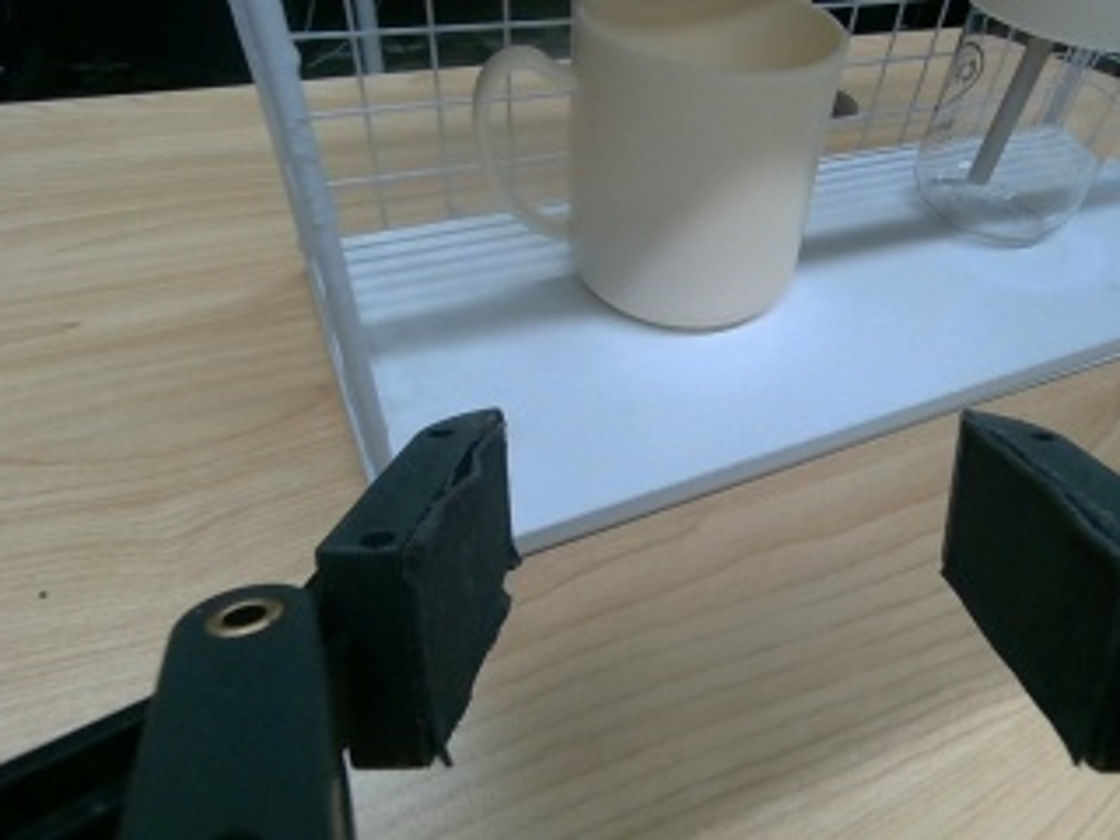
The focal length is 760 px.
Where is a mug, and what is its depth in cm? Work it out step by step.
Position in the image: (684, 159)
Endpoints: (481, 164), (813, 164)
Size in pixels = 813 − 481 = 332 px
Real size ≈ 10.5 cm
Depth = focal length × real size ÷ size in pixels = 760 × 10.5 ÷ 332 = 24.0 cm
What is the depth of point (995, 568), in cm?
9.0
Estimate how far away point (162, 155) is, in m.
0.336
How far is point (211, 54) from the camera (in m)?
1.741
